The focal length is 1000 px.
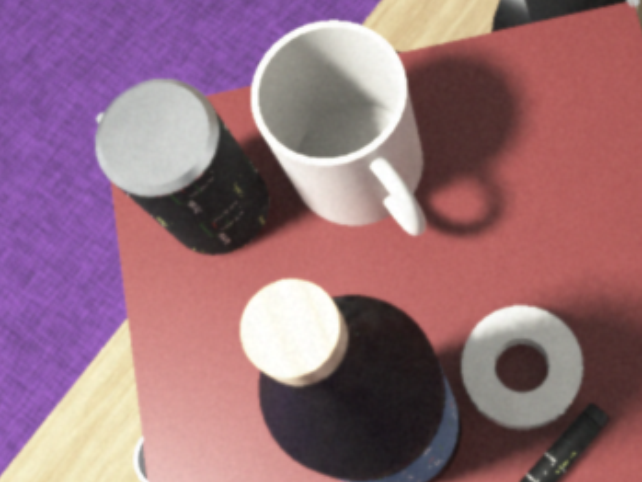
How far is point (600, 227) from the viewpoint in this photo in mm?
600

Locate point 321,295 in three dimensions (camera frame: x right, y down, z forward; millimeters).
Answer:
(0, 17, 306)

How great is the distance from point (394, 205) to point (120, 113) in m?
0.165

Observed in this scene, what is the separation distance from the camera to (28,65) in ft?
6.786

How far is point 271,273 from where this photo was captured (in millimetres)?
631

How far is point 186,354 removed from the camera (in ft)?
2.052

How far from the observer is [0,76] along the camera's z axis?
2.072 meters

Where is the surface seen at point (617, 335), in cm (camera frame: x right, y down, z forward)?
(17.7, 5.7, 58.0)

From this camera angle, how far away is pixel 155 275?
64.4 cm

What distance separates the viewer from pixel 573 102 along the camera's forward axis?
2.056 ft

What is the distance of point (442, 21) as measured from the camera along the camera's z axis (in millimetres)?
1221
